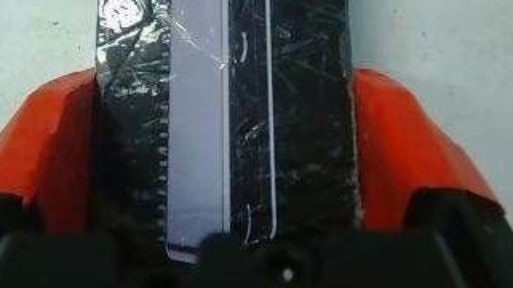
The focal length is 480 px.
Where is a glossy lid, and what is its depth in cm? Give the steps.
Location: (224, 28)
Edge pixels: (97, 45), (349, 30)
Apparent size = sqrt((349 - 97)**2 + (45 - 30)**2) = 252 px
Physical size ~ 6.2 cm
Distance = focal length * physical size / apparent size = 480 * 6.2 / 252 = 11.8 cm
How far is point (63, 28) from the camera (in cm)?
16.5
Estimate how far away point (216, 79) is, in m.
0.12
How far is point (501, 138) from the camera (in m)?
0.14
